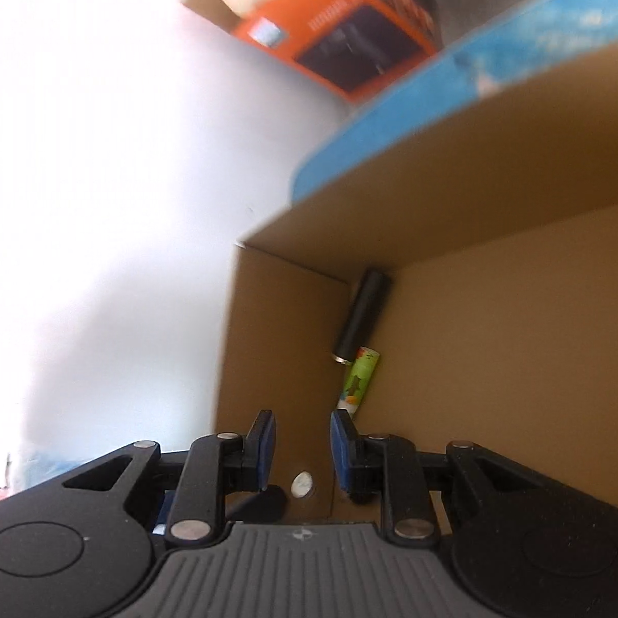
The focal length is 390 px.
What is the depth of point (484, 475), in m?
0.07
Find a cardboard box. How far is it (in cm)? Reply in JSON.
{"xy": [352, 35], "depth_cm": 87.3}
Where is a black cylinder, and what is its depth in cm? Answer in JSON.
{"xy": [375, 285], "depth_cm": 28.5}
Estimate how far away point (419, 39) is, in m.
0.84
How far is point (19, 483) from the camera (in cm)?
41.6
